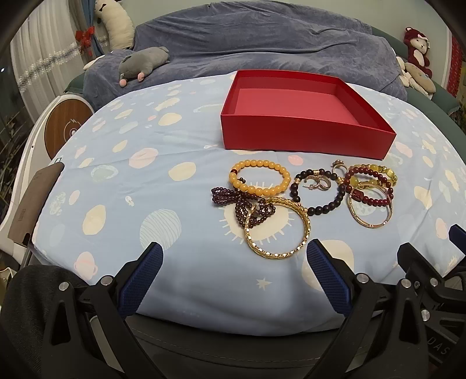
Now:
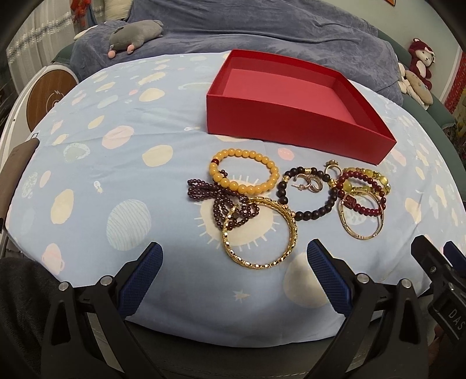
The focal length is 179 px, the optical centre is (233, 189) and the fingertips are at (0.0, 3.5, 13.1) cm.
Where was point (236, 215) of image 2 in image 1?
[256, 214]
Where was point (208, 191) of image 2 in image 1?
[230, 196]
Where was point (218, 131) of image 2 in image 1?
[234, 146]
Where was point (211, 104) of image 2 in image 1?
[225, 123]
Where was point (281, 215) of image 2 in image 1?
[295, 211]
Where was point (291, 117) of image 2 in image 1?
[298, 126]
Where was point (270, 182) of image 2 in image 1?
[283, 185]
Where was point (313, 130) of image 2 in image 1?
[317, 135]
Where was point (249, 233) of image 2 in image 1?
[268, 229]
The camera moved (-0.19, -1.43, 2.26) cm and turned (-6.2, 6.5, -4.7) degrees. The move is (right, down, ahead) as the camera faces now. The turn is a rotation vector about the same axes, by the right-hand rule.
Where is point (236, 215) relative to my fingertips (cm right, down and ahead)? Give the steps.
Same point in image 1: (256, 214)
Lens distortion: small
With the camera's turn undone = (256, 214) rotated by (6.2, -6.5, 4.7) degrees = (234, 195)
Disparity in y = 195 − 215 = -20 px
Pixels from centre = 195 − 189 = 6 px
Depth = (focal length × move down − pixels from centre × move ahead) / disparity = (179 × (-1.43) − 6 × 2.26) / (-20) = (-255.97 − 13.56) / (-20) = -269.53 / (-20) = 13.5 cm
Right of the camera = (x − centre x) × depth / focal length = (236 − 233) × 13.5 / 179 = 0.2 cm
Down from the camera = (y − centre y) × depth / focal length = (215 − 189) × 13.5 / 179 = 2.0 cm
From the fingertips = (right, down, depth) − fingertips = (0.2, 2.0, 13.5) − (0.0, 3.5, 13.1) = (0.2, -1.5, 0.4) cm
Between the fingers? maybe
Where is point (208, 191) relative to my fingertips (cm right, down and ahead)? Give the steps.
Same point in image 1: (230, 196)
Lens distortion: small
With the camera's turn undone = (230, 196) rotated by (6.2, -6.5, 4.7) degrees = (210, 175)
Disparity in y = 175 − 191 = -16 px
Pixels from centre = 175 − 189 = -14 px
Depth = (focal length × move down − pixels from centre × move ahead) / disparity = (179 × (-1.43) − (-14) × 2.26) / (-16) = (-255.97 − (-31.64)) / (-16) = -224.33 / (-16) = 14.0 cm
Right of the camera = (x − centre x) × depth / focal length = (208 − 233) × 14.0 / 179 = -2.0 cm
Down from the camera = (y − centre y) × depth / focal length = (191 − 189) × 14.0 / 179 = 0.2 cm
From the fingertips = (right, down, depth) − fingertips = (-2.0, 0.2, 14.0) − (0.0, 3.5, 13.1) = (-2.0, -3.3, 0.9) cm
Between the fingers? no
